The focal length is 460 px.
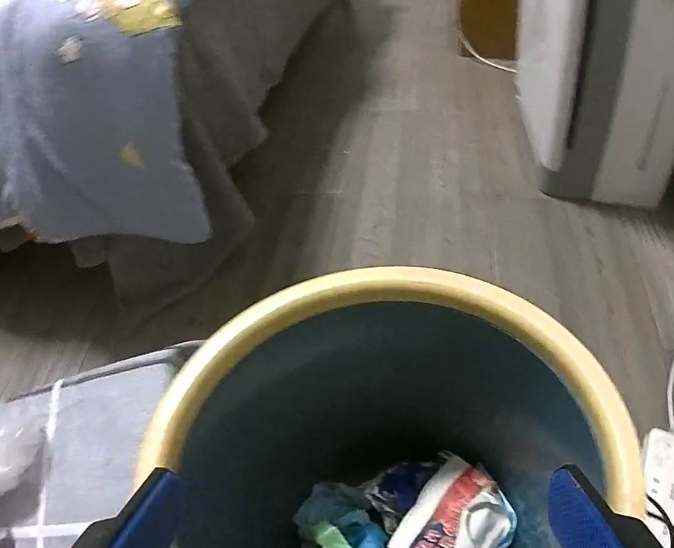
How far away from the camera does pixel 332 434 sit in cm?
35.4

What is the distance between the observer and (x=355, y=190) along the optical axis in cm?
76.4

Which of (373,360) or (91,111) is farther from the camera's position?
(91,111)

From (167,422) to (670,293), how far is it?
26.21 inches

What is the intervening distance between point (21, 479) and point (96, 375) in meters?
0.100

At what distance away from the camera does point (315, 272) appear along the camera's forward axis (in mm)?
648

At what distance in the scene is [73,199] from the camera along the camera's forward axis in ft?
1.479

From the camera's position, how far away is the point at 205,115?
618 millimetres

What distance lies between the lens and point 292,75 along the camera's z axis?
116.3 cm

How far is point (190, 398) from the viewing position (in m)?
0.235

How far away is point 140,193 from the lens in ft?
1.489

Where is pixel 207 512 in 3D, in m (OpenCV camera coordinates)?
(-0.079, 0.137, 0.234)

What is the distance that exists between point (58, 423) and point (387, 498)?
0.277 meters

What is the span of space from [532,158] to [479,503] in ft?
2.234

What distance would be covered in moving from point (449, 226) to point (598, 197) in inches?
10.87

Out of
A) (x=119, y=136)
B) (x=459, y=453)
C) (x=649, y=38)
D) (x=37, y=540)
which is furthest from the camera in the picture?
(x=649, y=38)

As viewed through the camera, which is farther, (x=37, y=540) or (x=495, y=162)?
(x=495, y=162)

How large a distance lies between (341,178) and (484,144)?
0.945ft

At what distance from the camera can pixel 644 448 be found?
388mm

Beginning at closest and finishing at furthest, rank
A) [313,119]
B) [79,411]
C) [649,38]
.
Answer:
[79,411] → [649,38] → [313,119]

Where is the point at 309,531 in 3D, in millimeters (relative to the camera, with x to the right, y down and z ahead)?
(-27, 225, 354)

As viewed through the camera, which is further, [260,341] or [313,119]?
[313,119]

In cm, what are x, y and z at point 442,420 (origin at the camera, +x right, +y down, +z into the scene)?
(8.5, 11.8, 34.7)
